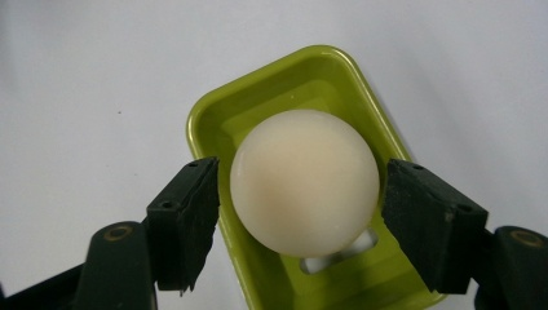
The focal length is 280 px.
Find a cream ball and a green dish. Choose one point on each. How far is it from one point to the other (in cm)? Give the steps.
Cream ball: at (305, 171), depth ≈ 11.7 cm
Green dish: at (314, 80), depth ≈ 15.5 cm
Gap across the image ≈ 4.9 cm
Depth gap = 15.5 - 11.7 = 3.8 cm
Distance = √(gap across the image² + depth gap²) = √(4.9² + 3.8²) = 6.2 cm
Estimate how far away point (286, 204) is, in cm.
11.6
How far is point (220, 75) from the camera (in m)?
0.188
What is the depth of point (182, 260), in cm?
7.1
